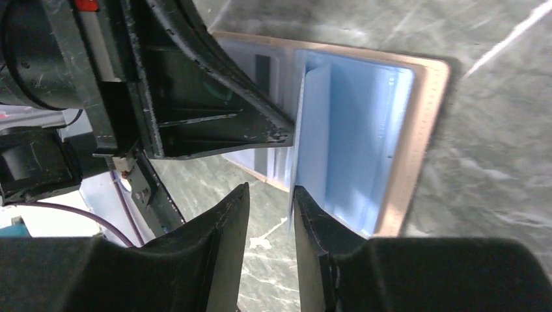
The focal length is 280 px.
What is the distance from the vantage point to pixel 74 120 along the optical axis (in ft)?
1.268

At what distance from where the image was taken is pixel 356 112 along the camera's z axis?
0.496ft

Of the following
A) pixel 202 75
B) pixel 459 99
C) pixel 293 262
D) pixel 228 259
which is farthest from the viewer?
pixel 293 262

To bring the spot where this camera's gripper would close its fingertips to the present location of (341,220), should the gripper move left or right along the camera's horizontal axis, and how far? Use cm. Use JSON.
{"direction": "right", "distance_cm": 4.4}

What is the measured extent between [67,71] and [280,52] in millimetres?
112

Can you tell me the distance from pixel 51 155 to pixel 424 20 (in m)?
0.411

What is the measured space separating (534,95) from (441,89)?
0.103 ft

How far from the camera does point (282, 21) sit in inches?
6.71

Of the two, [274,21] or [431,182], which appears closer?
[431,182]

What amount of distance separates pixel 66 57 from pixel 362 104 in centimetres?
13.6

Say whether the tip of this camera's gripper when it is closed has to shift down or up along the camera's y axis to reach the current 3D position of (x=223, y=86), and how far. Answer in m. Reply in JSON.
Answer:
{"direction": "up", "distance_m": 0.056}

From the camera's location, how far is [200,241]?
75 mm

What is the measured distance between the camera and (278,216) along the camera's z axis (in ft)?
0.758

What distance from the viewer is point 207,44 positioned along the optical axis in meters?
0.149

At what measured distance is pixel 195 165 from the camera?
30.0cm

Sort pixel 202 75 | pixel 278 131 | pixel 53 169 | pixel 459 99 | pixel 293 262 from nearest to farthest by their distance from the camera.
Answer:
pixel 459 99, pixel 202 75, pixel 278 131, pixel 293 262, pixel 53 169

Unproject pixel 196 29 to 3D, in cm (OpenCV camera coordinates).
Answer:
(-4.3, -6.4, 14.4)

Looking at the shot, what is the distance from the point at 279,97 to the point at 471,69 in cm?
10.5

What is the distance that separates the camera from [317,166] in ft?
0.549

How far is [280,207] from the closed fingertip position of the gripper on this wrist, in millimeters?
80

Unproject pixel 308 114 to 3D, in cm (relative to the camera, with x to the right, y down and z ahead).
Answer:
(1.4, -2.1, 15.1)

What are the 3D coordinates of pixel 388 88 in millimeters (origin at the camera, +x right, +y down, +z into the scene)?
(52, -32, 136)

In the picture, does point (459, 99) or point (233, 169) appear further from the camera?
point (233, 169)

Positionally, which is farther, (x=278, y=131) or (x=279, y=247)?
(x=279, y=247)

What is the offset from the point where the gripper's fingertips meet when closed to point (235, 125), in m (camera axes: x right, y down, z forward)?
(-0.021, -0.036, 0.018)

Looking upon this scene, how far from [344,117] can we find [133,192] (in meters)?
0.402

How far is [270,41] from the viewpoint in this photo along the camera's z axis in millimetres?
179
